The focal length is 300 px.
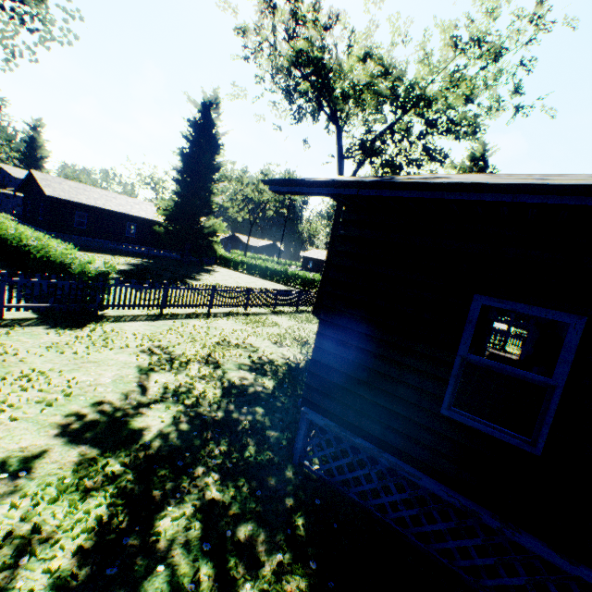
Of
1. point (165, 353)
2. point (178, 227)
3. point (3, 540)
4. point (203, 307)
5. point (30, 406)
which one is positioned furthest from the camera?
point (178, 227)

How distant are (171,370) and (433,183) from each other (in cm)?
735

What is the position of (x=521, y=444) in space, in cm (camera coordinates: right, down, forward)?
(255, 168, 336)

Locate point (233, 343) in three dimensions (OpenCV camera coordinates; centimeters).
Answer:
(-230, 175, 1090)

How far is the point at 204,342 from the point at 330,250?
1153 cm

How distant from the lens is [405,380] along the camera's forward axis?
4133 millimetres

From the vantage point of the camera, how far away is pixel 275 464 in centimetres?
510

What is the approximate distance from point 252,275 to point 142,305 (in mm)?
28733

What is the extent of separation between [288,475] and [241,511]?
3.43 ft

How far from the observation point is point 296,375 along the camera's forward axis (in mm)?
9039

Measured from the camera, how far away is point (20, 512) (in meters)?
3.44

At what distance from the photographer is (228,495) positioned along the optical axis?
4.28 metres

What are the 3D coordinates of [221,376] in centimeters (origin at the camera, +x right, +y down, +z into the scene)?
(-203, 218, 805)

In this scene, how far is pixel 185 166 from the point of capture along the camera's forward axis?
33125 mm

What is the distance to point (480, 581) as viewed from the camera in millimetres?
3635

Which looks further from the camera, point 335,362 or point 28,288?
point 28,288

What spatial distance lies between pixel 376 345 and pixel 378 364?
28 centimetres

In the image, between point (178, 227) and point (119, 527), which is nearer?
point (119, 527)

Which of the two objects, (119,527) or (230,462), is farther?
(230,462)

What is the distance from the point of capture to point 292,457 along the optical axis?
5348mm

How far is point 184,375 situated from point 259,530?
4623 millimetres

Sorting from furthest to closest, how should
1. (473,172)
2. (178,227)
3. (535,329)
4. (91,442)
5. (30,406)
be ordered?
1. (178,227)
2. (473,172)
3. (535,329)
4. (30,406)
5. (91,442)

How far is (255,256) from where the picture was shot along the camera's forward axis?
7438cm
